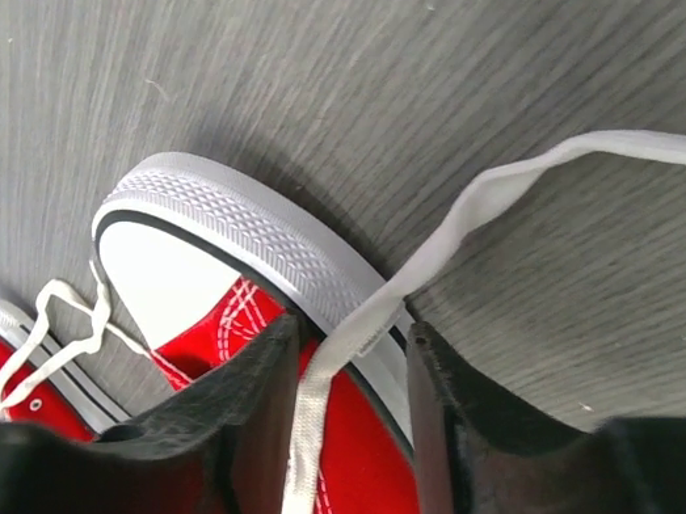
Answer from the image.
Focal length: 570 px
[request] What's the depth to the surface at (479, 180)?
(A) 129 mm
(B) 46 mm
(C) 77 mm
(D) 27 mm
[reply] (A)
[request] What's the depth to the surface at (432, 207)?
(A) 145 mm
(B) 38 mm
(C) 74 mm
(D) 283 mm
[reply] (A)
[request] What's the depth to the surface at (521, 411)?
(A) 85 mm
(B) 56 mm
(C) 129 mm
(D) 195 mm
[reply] (A)
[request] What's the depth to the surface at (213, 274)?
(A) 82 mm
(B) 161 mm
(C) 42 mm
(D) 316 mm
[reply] (B)
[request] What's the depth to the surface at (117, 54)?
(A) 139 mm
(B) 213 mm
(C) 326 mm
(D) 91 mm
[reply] (B)
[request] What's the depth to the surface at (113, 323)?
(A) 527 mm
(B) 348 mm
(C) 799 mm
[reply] (B)
